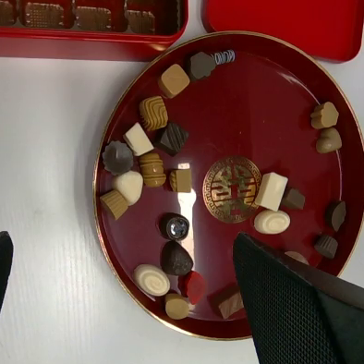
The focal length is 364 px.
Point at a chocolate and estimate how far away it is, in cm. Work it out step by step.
Location: (152, 167)
Endpoints: (148, 152), (156, 186)
Size in pixels = sqrt((156 - 148)**2 + (186 - 152)**2) = 35 px
Physical size ~ 3.3 cm
Distance = focal length * physical size / size in pixels = 364 * 3.3 / 35 = 34.3 cm
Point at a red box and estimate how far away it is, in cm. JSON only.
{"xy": [65, 41], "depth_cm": 28.2}
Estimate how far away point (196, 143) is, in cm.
36.3
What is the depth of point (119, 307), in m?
0.36
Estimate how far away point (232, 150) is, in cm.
37.4
